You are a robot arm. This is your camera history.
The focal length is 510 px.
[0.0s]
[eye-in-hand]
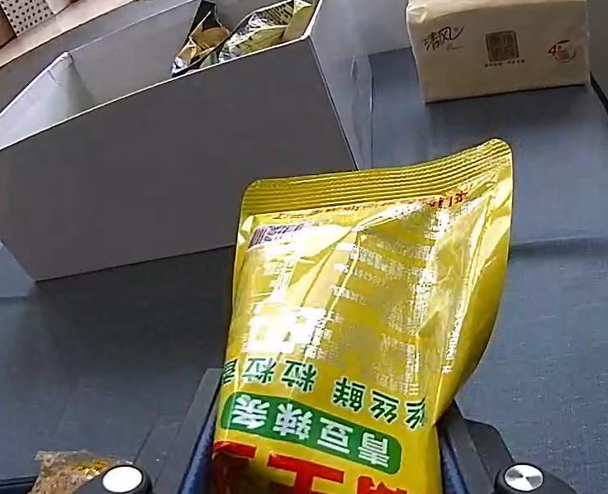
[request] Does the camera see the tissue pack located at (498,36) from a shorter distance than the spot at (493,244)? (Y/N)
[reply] N
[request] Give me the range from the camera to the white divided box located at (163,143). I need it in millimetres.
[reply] 275 mm
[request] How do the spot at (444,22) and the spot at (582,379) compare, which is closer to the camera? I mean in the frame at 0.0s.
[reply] The spot at (582,379)
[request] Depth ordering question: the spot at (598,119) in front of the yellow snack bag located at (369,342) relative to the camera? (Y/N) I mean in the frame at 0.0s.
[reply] N
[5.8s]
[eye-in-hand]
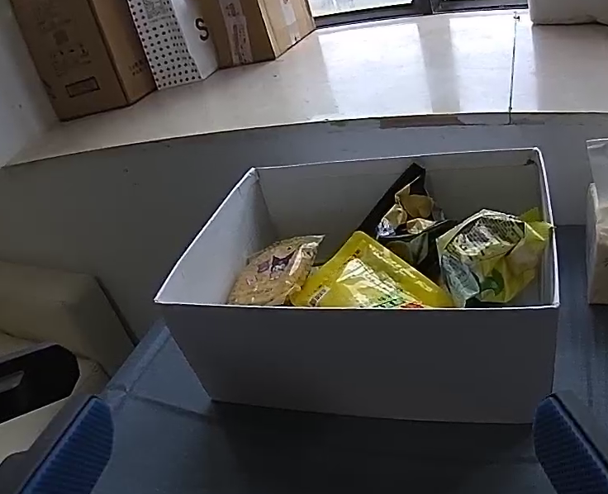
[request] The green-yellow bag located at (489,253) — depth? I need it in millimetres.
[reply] 341 mm
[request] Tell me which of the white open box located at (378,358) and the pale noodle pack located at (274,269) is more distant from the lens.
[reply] The pale noodle pack
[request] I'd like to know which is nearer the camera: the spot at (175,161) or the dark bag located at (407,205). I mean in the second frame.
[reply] The dark bag located at (407,205)
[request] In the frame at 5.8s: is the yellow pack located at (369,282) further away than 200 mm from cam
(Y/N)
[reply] Y
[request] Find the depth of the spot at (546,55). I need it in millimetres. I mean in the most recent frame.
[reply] 585 mm
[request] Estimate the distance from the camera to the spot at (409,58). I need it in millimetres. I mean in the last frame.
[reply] 693 mm
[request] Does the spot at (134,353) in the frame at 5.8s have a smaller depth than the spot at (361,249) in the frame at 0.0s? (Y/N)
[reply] N
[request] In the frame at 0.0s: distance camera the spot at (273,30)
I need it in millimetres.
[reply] 299 mm
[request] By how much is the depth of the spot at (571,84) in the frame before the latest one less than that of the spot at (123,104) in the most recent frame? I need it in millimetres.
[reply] 565 mm
